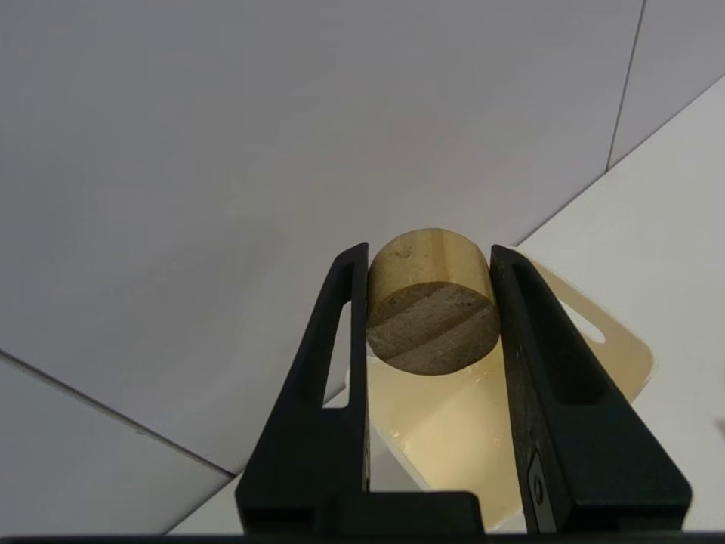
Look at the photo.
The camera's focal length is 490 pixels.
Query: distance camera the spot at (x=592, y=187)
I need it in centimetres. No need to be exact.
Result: 44
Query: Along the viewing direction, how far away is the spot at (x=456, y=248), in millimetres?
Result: 118
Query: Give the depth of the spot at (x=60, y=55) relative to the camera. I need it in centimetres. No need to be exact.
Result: 15
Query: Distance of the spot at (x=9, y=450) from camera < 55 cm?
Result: yep
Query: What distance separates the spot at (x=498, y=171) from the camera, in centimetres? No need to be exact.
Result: 33
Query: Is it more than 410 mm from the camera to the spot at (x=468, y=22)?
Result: nope
